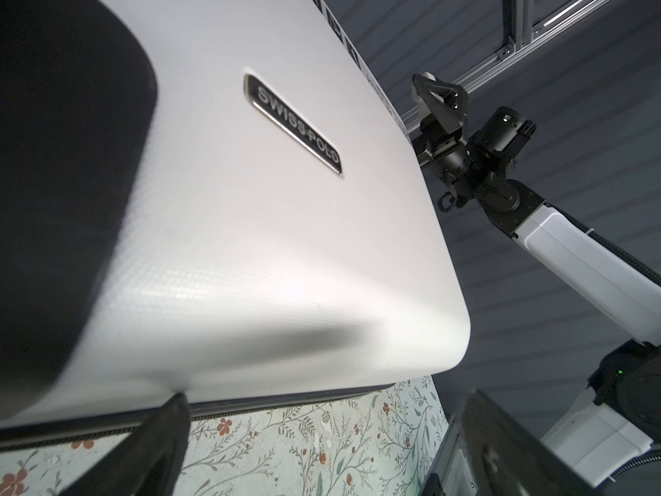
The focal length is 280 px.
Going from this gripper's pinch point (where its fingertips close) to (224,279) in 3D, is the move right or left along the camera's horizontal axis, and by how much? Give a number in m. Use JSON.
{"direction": "left", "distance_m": 0.026}

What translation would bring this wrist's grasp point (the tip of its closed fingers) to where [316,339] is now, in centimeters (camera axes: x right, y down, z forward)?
(-0.3, -1.9, 1.2)

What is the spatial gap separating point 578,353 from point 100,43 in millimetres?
812

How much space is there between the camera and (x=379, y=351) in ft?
0.461

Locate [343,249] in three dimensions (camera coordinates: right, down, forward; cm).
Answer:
(0.6, 0.0, 11.8)

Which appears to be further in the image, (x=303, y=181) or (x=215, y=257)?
(x=303, y=181)

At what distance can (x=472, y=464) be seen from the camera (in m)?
0.091

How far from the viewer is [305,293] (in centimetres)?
9.5

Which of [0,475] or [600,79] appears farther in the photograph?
[600,79]

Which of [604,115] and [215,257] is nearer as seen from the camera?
[215,257]

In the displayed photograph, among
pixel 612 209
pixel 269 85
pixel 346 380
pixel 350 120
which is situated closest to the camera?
pixel 269 85

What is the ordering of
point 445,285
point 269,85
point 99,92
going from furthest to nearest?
point 445,285, point 269,85, point 99,92

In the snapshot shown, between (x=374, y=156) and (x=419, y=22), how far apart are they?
1.652 feet

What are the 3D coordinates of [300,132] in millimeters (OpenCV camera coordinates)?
(-13, -48, 124)

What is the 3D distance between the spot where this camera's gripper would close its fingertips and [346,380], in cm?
5.5

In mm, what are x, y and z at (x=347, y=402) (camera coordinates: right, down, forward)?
(24, 211, 408)

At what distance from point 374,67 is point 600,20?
47.5 centimetres

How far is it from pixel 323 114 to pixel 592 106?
73.1 cm

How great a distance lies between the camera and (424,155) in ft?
1.276

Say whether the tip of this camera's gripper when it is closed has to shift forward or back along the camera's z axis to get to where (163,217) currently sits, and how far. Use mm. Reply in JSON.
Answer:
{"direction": "back", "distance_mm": 29}

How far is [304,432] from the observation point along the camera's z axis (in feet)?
1.081

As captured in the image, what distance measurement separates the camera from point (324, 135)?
144 mm

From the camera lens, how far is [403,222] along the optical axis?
19.0cm

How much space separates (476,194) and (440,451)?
50.2cm

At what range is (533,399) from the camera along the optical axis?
62.6cm

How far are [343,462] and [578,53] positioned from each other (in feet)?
2.837

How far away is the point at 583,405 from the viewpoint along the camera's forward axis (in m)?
0.339
